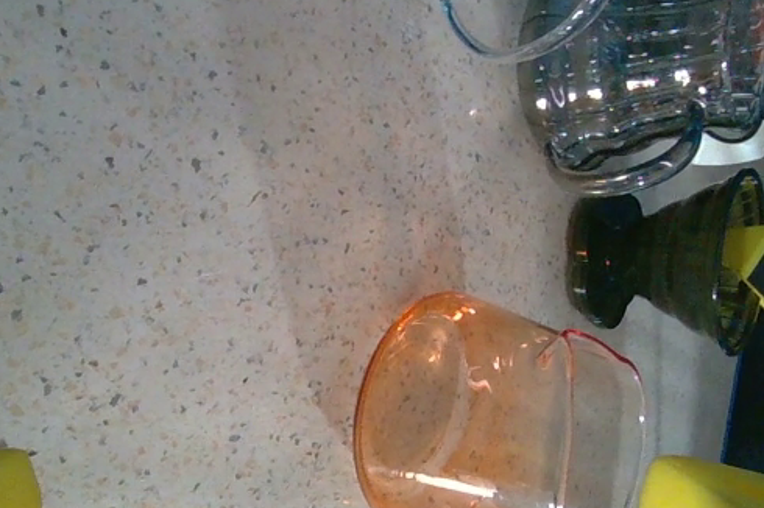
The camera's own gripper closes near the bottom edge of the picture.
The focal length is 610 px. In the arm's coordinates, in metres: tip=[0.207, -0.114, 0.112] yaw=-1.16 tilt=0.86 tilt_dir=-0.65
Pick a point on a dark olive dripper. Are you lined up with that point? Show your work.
Dark olive dripper: at (671, 264)
Going straight down, the gripper lands at: (68, 362)
Gap right in the picture ≈ 0.300 m
Gap up in the picture ≈ 0.012 m
Picture right, in the arm's axes = (cos(yaw), sin(yaw)) = (cos(-1.16), sin(-1.16)) = (0.399, -0.917)
Picture up, in the arm's axes = (-sin(yaw), cos(yaw)) = (0.917, 0.399)
Move = gap right × picture right + gap up × picture up = 0.300 × (0.399, -0.917) + 0.012 × (0.917, 0.399) = (0.131, -0.270) m
Target = tip + move = (0.207, -0.114) + (0.131, -0.270) = (0.338, -0.384) m
Length of the move = √(0.131² + (-0.270)²) = 0.300 m
Lined up (within 0.02 m)? 0.300 ≥ 0.02, so no
